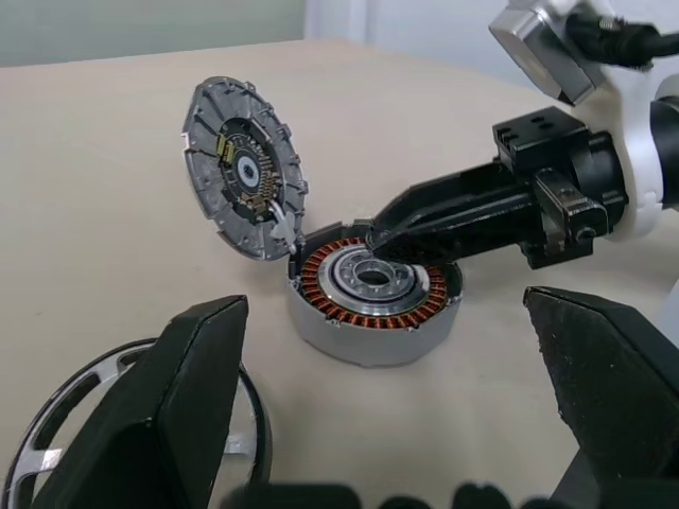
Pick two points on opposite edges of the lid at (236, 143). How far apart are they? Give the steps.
Physical size ~ 8.4 cm
Edges: (213, 77), (276, 259)
Size in the image = sqrt((276 - 213)**2 + (259 - 77)**2) = 193 px
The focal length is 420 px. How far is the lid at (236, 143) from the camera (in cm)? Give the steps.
Depth = focal length * physical size / size in the image = 420 * 8.4 / 193 = 18.3 cm
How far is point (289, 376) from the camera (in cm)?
17.8
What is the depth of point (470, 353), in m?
0.199
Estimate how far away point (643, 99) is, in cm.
14.7
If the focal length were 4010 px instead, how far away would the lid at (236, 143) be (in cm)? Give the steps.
Depth = focal length * physical size / size in the image = 4010 * 8.4 / 193 = 174.5 cm
